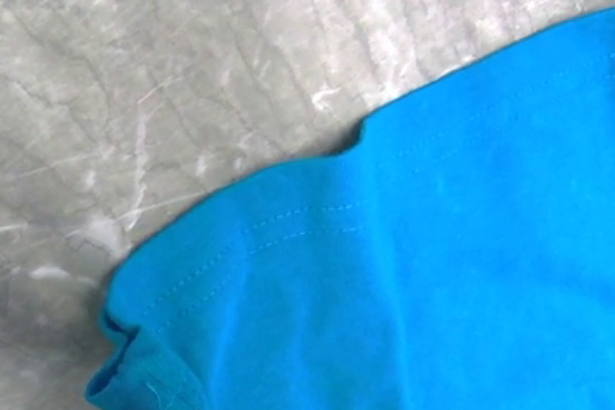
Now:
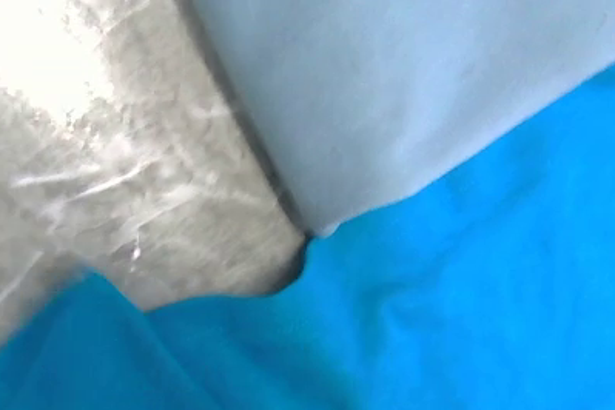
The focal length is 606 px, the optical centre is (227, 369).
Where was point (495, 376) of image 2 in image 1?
out of view
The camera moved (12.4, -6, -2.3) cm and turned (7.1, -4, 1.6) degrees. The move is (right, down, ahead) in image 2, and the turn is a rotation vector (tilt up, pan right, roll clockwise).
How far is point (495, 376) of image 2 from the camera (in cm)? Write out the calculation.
Same point in image 1: out of view, so can't triangulate
Depth ≈ 25.4 cm
